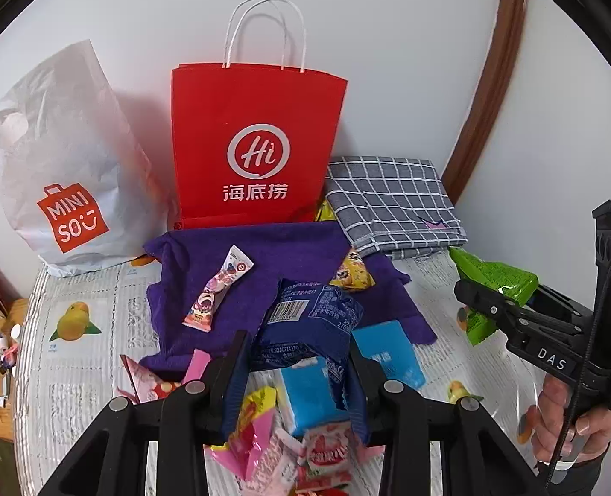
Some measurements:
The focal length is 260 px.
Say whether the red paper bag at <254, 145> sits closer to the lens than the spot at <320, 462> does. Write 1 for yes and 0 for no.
0
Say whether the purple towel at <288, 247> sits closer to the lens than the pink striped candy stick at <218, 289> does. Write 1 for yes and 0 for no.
0
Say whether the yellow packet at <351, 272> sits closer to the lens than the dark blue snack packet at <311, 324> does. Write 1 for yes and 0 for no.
0
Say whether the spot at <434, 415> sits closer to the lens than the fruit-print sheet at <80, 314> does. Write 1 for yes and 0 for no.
1
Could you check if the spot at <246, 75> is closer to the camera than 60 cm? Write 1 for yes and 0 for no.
1
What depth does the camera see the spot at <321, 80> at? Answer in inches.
11.5 in
